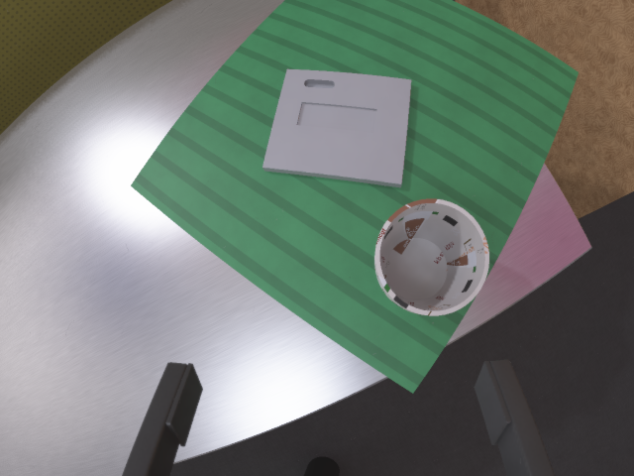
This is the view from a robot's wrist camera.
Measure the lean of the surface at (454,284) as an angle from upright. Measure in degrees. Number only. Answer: 10
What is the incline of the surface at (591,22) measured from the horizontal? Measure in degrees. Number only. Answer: 90
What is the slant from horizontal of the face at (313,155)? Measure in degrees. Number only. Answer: 0
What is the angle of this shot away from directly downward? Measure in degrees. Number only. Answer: 13
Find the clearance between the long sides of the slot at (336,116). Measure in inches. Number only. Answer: 1.1
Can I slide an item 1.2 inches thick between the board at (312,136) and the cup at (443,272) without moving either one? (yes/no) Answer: yes
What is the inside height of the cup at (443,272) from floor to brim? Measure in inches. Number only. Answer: 3.4
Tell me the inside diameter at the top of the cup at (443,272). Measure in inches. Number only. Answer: 3.0
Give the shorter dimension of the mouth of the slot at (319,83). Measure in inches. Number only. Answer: 0.4
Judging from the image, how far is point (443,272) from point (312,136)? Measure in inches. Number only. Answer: 7.4
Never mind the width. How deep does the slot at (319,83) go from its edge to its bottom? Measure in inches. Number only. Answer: 0.3
